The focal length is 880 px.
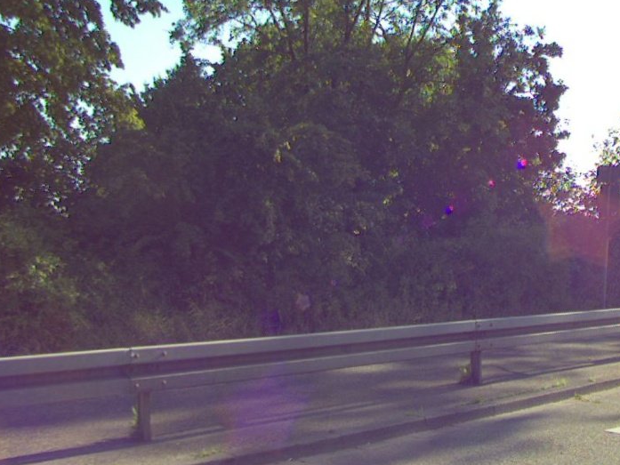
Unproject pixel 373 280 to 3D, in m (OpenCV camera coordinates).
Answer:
(1.01, 0.73, 13.72)

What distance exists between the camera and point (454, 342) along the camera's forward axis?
8572 mm

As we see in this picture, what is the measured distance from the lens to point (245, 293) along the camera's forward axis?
12.4 metres

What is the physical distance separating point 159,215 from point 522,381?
18.9 ft

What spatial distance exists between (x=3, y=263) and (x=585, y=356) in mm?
7013

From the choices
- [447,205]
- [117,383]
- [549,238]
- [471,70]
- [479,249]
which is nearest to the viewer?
[117,383]

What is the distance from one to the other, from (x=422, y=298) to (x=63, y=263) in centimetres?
580

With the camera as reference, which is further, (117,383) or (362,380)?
(362,380)

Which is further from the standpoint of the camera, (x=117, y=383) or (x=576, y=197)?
(x=576, y=197)

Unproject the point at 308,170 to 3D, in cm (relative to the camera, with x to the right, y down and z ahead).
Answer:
(-1, -85, 1272)

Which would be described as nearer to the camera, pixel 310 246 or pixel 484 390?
pixel 484 390

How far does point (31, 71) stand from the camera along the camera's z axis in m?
14.6

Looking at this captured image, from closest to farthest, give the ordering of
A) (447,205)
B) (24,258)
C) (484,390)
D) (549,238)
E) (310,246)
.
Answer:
(484,390), (24,258), (310,246), (549,238), (447,205)

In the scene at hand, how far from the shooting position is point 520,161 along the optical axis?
21025mm

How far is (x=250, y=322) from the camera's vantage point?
11.7 metres

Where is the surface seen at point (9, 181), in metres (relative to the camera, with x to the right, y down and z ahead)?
(-4.55, -0.73, 13.78)

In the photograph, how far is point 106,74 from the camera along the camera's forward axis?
59.1ft

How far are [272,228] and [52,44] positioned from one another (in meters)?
4.88

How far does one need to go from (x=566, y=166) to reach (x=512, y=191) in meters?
1.60

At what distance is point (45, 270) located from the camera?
10.2 m

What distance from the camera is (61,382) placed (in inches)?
228

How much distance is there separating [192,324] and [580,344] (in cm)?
535

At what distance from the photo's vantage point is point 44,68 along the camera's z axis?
15406mm
